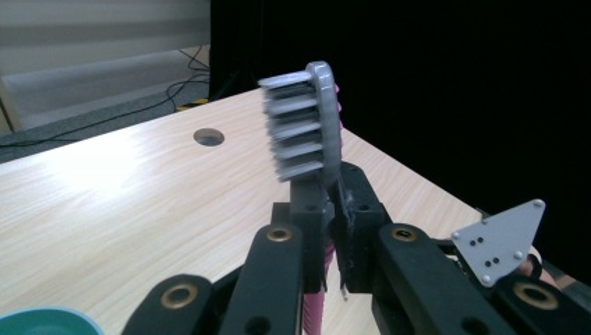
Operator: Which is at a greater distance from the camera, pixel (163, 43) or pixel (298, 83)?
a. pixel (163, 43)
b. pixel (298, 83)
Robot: a
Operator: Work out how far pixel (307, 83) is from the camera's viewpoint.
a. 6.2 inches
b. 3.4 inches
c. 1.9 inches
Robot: b
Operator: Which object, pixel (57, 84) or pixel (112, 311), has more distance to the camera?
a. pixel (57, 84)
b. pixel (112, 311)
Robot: a
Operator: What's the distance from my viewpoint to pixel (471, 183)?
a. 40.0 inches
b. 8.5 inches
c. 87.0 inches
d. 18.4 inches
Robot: a
